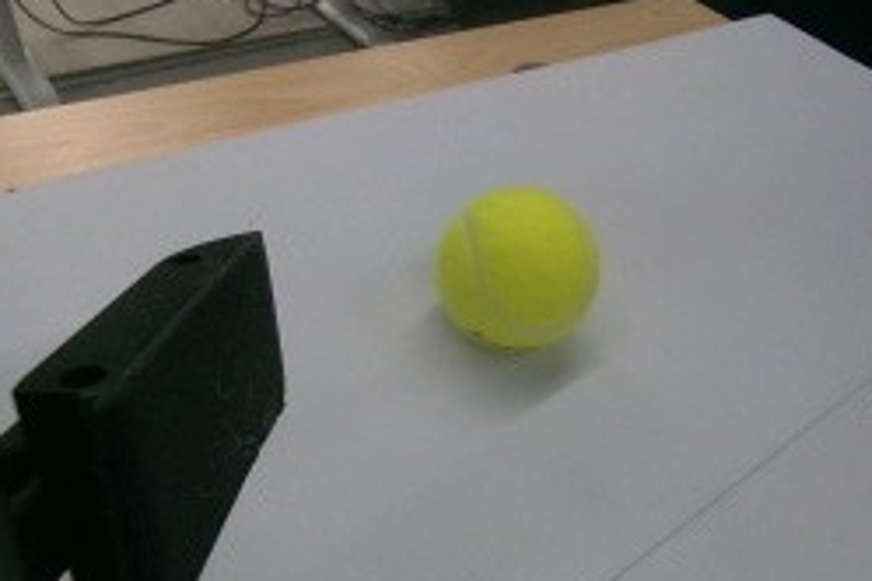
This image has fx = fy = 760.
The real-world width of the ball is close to 6.4cm.
